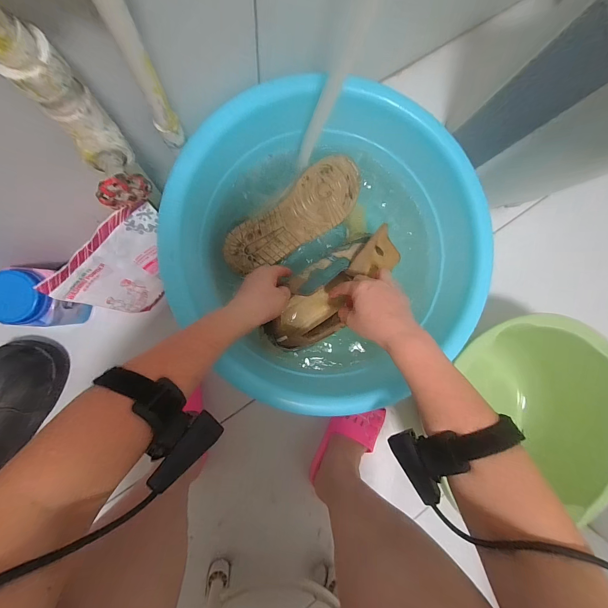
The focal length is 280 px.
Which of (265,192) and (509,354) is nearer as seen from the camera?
(265,192)

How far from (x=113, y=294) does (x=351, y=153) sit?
1.417 feet

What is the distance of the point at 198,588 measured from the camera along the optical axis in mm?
480

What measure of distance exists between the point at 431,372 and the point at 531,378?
0.428 metres

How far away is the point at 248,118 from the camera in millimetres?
389

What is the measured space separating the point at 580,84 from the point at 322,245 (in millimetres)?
359

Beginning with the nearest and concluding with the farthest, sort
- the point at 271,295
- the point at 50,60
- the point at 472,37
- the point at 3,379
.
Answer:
the point at 50,60, the point at 271,295, the point at 3,379, the point at 472,37

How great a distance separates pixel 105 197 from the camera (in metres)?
0.272

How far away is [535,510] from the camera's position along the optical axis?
0.732 feet

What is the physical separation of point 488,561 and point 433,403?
12.9cm

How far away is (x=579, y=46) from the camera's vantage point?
32.0cm

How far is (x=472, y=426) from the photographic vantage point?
0.263m

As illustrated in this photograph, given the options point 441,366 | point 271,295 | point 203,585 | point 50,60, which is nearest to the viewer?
point 50,60

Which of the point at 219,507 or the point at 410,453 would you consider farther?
the point at 219,507

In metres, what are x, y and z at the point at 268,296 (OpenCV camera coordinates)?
(-0.044, -0.009, 0.350)

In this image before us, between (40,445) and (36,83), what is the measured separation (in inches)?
9.87

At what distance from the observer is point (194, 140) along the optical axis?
0.351 m

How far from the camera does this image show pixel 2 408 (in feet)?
1.356

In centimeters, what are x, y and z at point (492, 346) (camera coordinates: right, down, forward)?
(41.3, 9.3, 61.7)

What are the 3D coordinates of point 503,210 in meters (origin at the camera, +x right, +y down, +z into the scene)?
(0.431, -0.202, 0.608)

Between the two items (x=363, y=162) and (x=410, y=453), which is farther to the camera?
(x=363, y=162)

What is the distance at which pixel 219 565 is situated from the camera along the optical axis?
50.1cm

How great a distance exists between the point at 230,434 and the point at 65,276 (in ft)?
1.358
